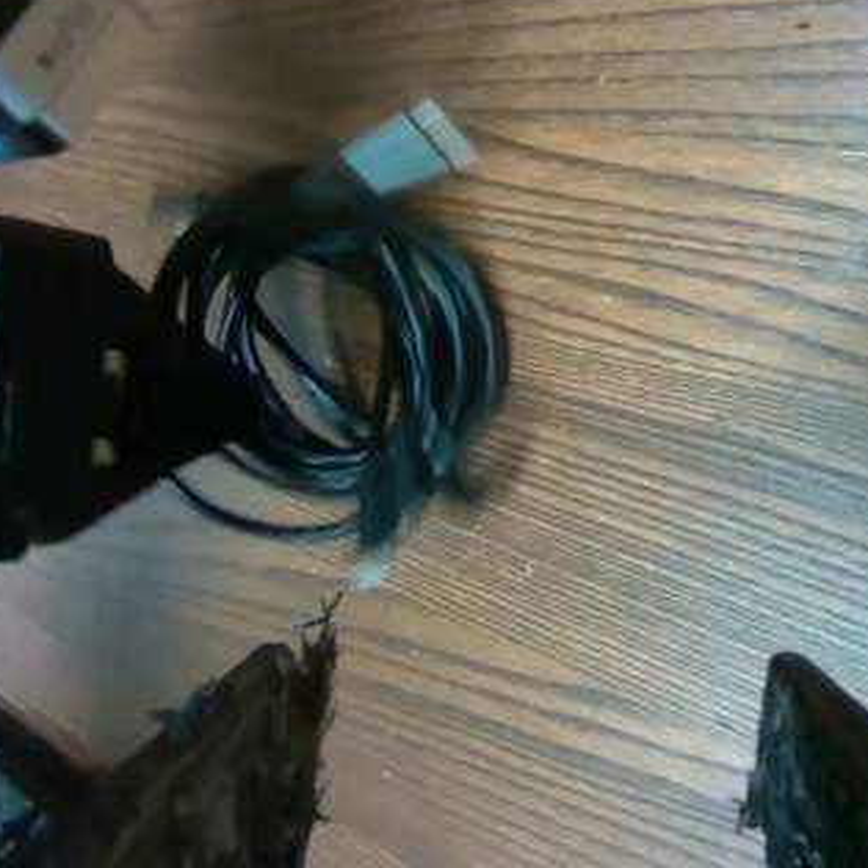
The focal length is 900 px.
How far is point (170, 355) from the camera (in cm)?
23.0
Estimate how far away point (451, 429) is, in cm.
26.4
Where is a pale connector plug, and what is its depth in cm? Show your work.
Location: (407, 145)
Opposite edges: (387, 118), (422, 180)
Span in pixels = sqrt((422 - 387)^2 + (180 - 118)^2) = 71 px
Real span ≈ 2.2 cm
Distance = focal length * real span / span in pixels = 900 * 2.2 / 71 = 27.9 cm
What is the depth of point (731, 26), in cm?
20.3
